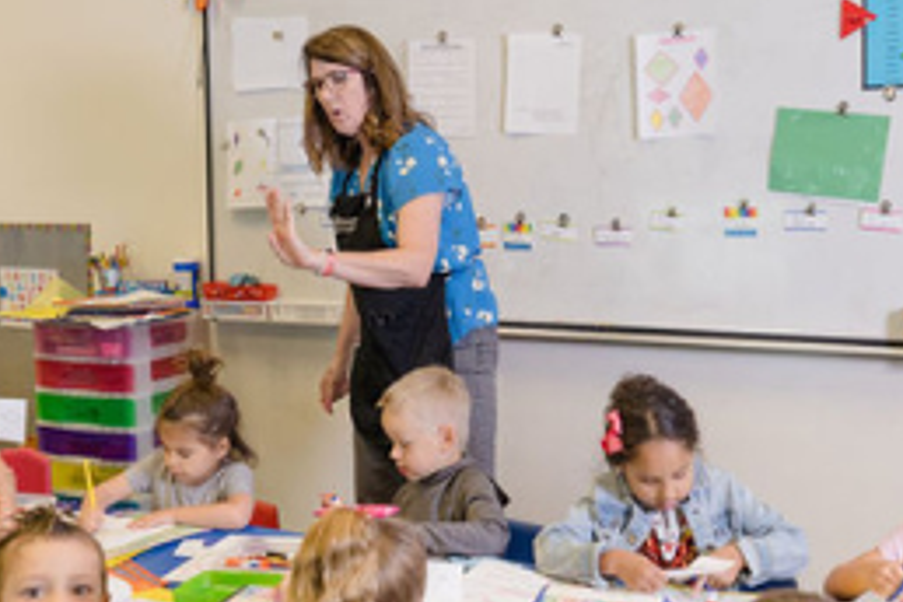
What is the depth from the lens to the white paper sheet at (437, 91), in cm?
379.9
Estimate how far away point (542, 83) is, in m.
3.66
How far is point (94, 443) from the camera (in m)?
4.30
